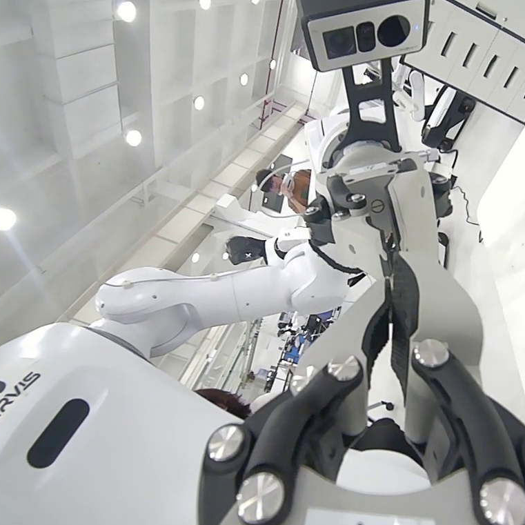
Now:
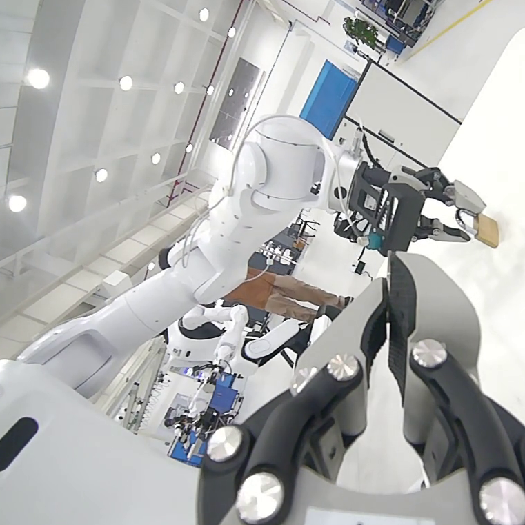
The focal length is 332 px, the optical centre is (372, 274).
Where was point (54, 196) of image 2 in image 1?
[161, 130]
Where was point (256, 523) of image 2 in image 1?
on the gripper
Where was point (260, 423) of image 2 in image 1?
on the gripper
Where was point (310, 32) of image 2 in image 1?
out of view
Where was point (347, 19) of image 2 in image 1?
out of view
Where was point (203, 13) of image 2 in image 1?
out of view
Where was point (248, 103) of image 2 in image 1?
hidden
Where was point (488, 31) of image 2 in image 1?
out of view
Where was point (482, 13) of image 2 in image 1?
out of view
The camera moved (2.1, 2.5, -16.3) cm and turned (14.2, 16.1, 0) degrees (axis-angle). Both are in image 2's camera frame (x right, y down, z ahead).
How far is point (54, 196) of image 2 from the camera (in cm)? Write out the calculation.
Match in image 1: (161, 130)
Lens distortion: too large to triangulate
Depth ≈ 378.8 cm
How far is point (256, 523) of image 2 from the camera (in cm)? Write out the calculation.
Match in image 1: it moves with the camera, so can't triangulate
Depth ≈ 5.4 cm
